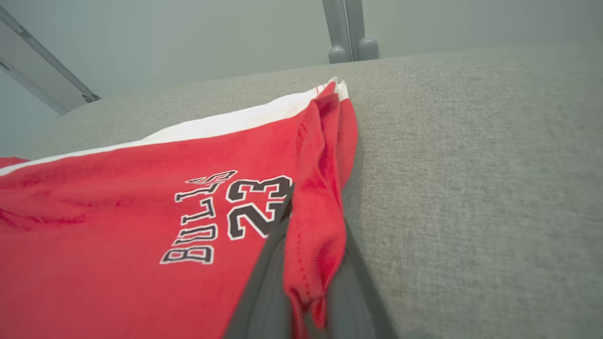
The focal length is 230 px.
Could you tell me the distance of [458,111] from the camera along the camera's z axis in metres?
0.14

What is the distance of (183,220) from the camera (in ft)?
0.37

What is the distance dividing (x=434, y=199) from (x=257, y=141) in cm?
9.9

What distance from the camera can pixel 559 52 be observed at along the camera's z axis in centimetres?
15.1

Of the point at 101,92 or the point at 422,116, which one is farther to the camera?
the point at 101,92

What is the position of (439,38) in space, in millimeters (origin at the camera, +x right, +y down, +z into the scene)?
(266, -251, 440)

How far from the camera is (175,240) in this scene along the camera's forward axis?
0.11 metres

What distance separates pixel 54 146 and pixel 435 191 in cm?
41.3

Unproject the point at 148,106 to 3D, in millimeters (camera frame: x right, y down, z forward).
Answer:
(-188, -77, 281)

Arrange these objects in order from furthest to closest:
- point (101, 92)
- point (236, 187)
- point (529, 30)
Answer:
point (101, 92)
point (529, 30)
point (236, 187)

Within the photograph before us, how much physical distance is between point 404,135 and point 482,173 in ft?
0.14

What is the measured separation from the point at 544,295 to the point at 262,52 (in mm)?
611

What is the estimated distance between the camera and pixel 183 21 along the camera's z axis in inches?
21.43

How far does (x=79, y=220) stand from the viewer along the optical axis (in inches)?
5.29

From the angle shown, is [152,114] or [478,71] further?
[152,114]

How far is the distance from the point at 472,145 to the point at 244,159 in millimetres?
122

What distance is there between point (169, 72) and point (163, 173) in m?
0.70

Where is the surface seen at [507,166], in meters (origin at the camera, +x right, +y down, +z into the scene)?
(0.095, -0.001, 0.105)

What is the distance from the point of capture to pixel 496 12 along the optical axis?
1.249 feet

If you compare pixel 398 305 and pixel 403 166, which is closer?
pixel 398 305

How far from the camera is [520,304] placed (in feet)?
0.24

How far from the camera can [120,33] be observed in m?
0.62

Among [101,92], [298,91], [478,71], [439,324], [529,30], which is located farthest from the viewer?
[101,92]
